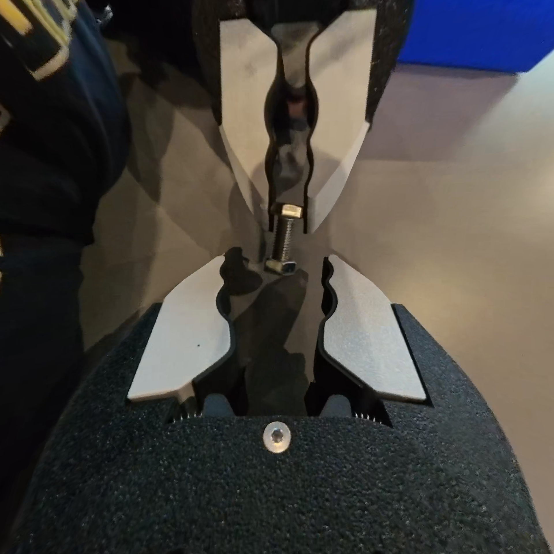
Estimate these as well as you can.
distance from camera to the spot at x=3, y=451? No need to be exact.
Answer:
0.08 meters.
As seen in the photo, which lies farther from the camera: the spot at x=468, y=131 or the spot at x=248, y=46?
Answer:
The spot at x=468, y=131.
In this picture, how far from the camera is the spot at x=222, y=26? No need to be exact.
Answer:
0.10 meters.
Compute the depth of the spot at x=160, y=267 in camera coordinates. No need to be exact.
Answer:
0.15 meters.
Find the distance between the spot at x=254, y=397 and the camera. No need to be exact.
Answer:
0.13 meters.
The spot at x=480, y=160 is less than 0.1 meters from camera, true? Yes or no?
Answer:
No.
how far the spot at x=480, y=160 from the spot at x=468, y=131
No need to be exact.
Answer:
0.03 meters.
